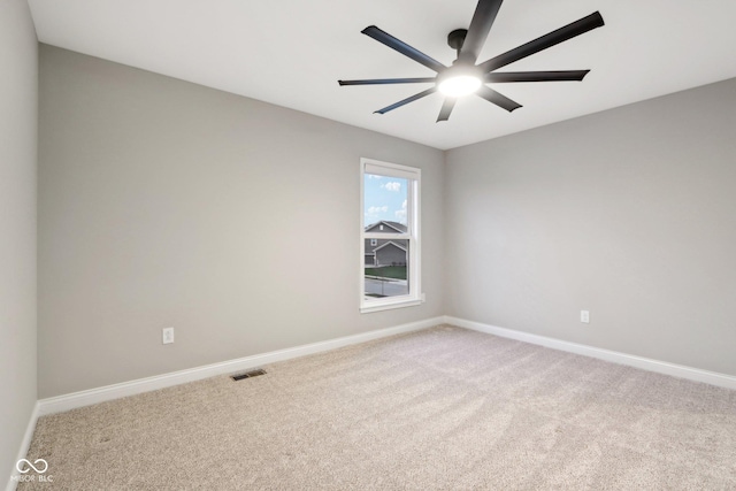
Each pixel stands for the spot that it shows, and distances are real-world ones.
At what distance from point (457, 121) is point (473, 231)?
1.48m

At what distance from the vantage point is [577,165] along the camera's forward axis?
11.4 ft

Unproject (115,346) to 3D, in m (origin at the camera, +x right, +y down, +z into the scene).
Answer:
(-1.81, 0.72, 2.41)

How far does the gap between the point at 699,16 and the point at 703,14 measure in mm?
21

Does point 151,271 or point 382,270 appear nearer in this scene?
point 151,271

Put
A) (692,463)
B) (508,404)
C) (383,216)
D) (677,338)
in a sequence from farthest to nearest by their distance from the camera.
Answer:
(383,216)
(677,338)
(508,404)
(692,463)

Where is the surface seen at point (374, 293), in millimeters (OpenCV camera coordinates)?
(79, 607, 4223)

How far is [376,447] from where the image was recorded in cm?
186

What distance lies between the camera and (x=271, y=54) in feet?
7.66

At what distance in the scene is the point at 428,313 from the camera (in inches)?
179

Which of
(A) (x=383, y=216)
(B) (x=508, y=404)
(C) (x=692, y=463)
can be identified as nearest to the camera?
(C) (x=692, y=463)

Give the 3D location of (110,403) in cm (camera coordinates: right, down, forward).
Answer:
(-178, 109, 233)

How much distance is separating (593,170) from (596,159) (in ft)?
0.37

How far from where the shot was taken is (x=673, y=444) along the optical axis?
1.90 m

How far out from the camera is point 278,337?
3201 mm

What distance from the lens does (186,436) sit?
1.95 meters

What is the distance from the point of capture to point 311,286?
3.43 m

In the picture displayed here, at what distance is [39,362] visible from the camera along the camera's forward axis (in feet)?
7.07

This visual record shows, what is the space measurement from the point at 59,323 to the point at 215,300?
98 cm

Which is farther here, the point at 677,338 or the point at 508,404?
the point at 677,338

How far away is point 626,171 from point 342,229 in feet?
9.20

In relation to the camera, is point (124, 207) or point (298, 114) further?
point (298, 114)

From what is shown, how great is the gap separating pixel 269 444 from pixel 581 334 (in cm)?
316
